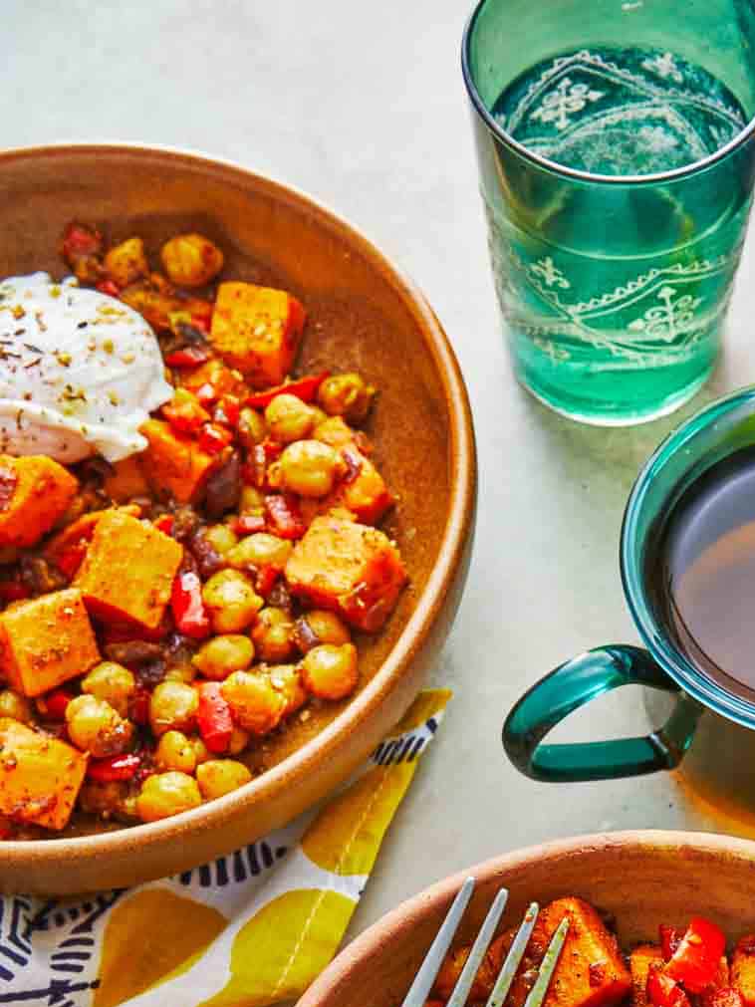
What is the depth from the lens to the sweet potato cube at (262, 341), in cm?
69.4
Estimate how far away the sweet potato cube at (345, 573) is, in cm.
66.8
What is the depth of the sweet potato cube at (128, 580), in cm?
66.4
